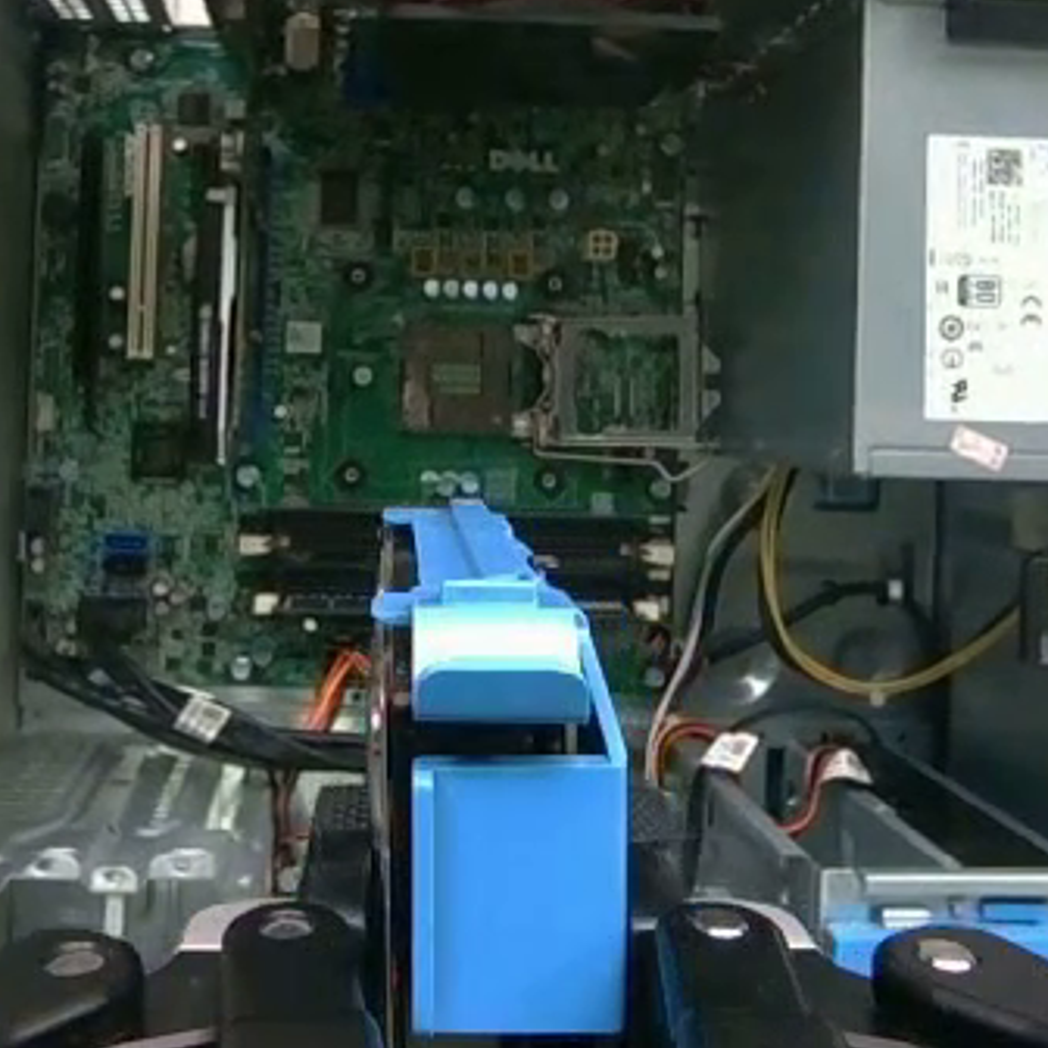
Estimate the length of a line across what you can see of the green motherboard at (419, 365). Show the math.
True size ≈ 24.4 cm
Edge pixels: (35, 352), (699, 376)
Size in the image = √((699 - 35)² + (376 - 352)²) = 664 px
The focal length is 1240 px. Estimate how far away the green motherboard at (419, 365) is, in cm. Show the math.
Distance = focal length · true size / size in the image = 1240 · 24.4 / 664 = 45.6 cm
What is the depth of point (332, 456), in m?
0.46
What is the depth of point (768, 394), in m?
0.40
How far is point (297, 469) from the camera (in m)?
0.46
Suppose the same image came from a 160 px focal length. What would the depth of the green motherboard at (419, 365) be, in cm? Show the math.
Distance = focal length · true size / size in the image = 160 · 24.4 / 664 = 5.9 cm
